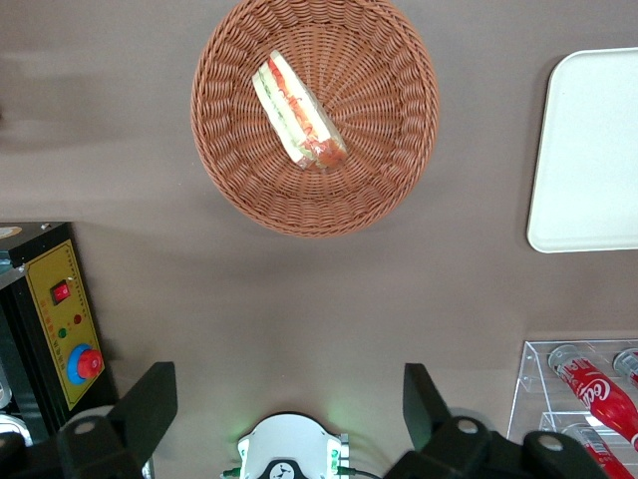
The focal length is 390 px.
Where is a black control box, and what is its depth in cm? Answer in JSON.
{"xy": [55, 310], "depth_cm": 52.6}
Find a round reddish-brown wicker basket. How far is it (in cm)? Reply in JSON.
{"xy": [383, 170], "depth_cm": 50.9}
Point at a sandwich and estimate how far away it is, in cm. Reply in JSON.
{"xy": [298, 111], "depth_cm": 40.5}
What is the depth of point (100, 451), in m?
0.094
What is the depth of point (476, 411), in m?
0.680
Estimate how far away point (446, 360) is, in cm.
64.2
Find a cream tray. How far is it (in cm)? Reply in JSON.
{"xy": [589, 150], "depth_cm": 51.4}
